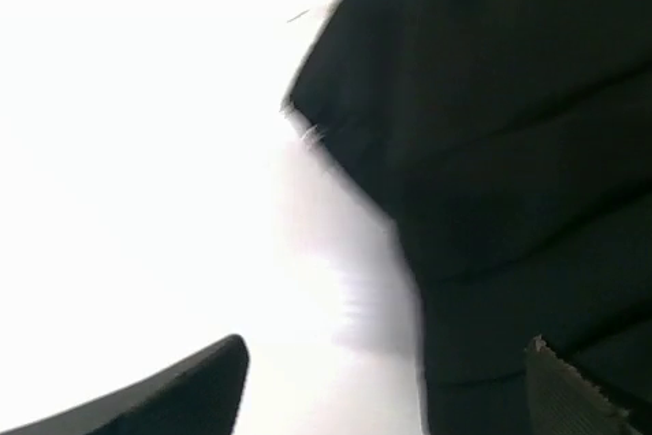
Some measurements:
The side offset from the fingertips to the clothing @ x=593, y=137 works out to 0.073 m to the right.
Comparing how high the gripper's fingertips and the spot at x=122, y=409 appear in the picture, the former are higher.
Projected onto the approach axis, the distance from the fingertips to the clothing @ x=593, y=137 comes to 0.082 m.
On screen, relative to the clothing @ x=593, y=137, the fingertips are lower.
